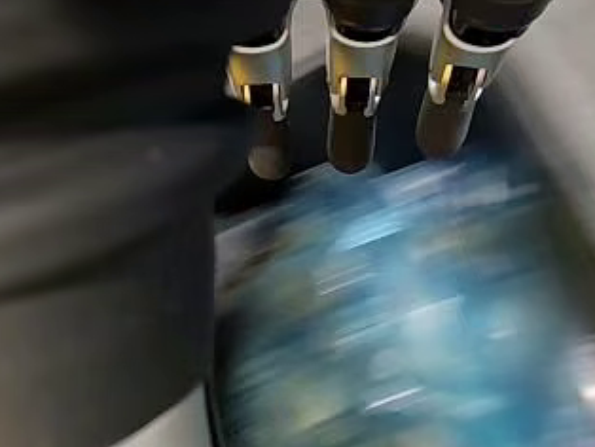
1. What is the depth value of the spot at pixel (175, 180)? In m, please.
It's about 0.061 m away.
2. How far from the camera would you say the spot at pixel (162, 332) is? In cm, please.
About 6.9 cm.
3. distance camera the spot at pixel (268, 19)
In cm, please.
6.3 cm from the camera.
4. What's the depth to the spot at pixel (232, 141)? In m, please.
Its depth is about 0.066 m.
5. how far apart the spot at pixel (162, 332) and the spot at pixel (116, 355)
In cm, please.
Around 0.6 cm.
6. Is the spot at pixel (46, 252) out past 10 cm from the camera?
Nope
